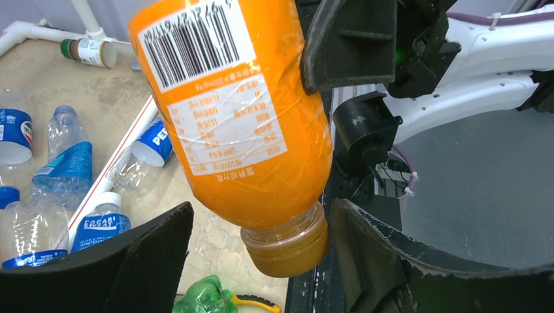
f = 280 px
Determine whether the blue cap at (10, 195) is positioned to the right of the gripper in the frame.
no
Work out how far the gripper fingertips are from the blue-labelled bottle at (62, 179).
about 0.398 m
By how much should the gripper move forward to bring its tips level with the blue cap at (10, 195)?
about 0.143 m
